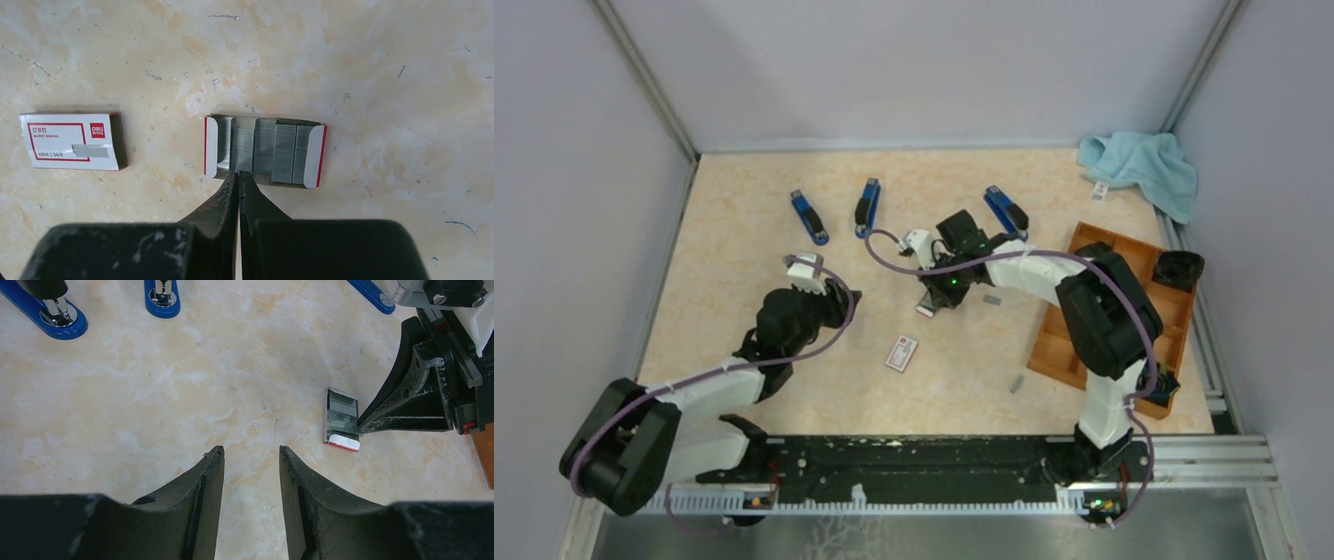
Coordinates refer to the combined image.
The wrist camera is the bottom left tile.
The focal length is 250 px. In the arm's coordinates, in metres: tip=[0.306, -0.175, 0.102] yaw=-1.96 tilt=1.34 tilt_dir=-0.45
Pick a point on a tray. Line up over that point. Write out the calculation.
Tray: pixel (341, 417)
Where the gripper would land: (225, 484)
Gap right in the picture ~ 0.127 m
Gap up in the picture ~ 0.081 m
Picture right, in the arm's axes = (cos(yaw), sin(yaw)) = (cos(-1.96), sin(-1.96)) = (-0.379, -0.925)
Picture up, in the arm's axes = (-sin(yaw), cos(yaw)) = (0.925, -0.379)
Move = gap right * picture right + gap up * picture up = 0.127 * (-0.379, -0.925) + 0.081 * (0.925, -0.379) = (0.027, -0.148) m
Target = tip + move = (0.306, -0.175) + (0.027, -0.148) = (0.333, -0.323) m
Distance to move = sqrt(0.027**2 + (-0.148)**2) = 0.150 m
Lined up already (within 0.02 m)? 0.150 >= 0.02, so no
